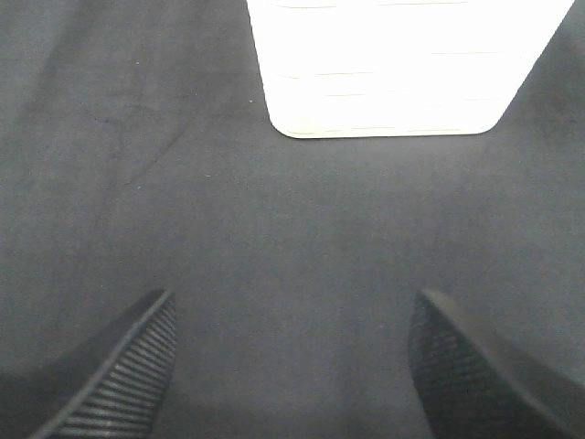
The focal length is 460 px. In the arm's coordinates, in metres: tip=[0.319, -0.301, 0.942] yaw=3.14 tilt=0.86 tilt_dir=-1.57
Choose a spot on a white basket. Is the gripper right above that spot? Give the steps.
White basket: pixel (403, 72)
Spot straight below the gripper: (285, 402)
Offset right in the picture: about 0.091 m
Offset up in the picture: about 0.225 m
Picture right, in the arm's axes = (cos(yaw), sin(yaw)) = (cos(3.14), sin(3.14)) = (-1.000, 0.002)
Picture up, in the arm's axes = (-sin(yaw), cos(yaw)) = (-0.002, -1.000)
Move = offset right * picture right + offset up * picture up = 0.091 * (-1.000, 0.002) + 0.225 * (-0.002, -1.000) = (-0.091, -0.225) m
Target = tip + move = (0.319, -0.301) + (-0.091, -0.225) = (0.228, -0.526) m
Distance to move = sqrt((-0.091)^2 + (-0.225)^2) = 0.243 m
Lined up (within 0.02 m)? 0.243 >= 0.02, so no
